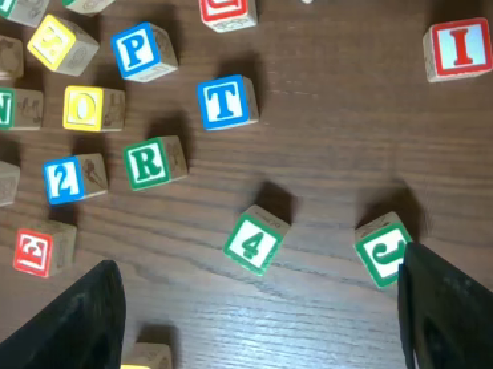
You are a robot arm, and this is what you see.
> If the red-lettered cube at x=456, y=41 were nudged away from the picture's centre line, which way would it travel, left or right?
right
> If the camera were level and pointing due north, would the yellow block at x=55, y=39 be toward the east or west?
west
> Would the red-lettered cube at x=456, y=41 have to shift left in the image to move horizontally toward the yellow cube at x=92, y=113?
yes
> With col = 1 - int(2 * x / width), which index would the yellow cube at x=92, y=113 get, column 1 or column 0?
column 1
